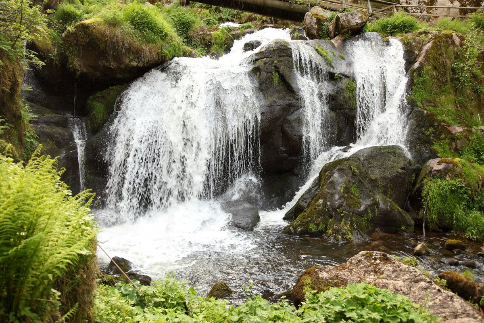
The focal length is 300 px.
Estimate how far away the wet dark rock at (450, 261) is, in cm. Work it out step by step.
Endpoints: (443, 261), (458, 261)
True size: about 33.1 cm
Size in the image = 458 - 443 = 15 px
Distance = focal length * true size / size in the image = 300 * 33.1 / 15 = 662.0 cm
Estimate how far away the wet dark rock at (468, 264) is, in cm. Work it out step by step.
Endpoints: (460, 261), (476, 265)
True size: about 35.7 cm
Size in the image = sqrt((476 - 460)^2 + (265 - 261)^2) = 16 px
Distance = focal length * true size / size in the image = 300 * 35.7 / 16 = 669.4 cm
